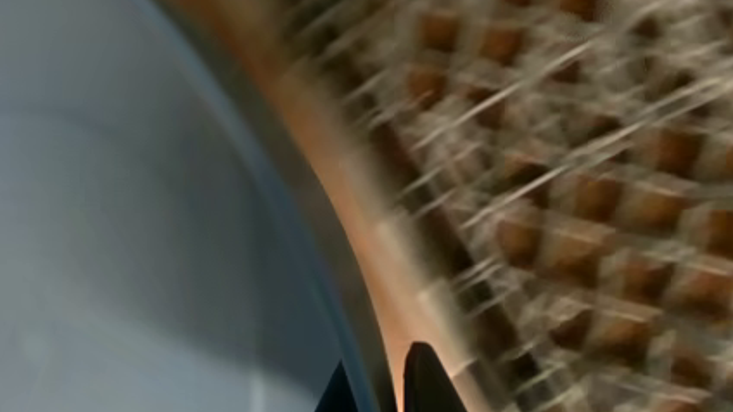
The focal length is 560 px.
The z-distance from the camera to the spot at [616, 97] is 12.7 inches.
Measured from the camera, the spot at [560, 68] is 12.9 inches away.
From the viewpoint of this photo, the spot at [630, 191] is 12.9 inches away.
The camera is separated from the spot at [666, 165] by 12.7 inches.
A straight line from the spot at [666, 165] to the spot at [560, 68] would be 3.3 inches long.
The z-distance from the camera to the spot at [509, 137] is 13.1 inches.
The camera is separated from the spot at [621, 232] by 12.9 inches.
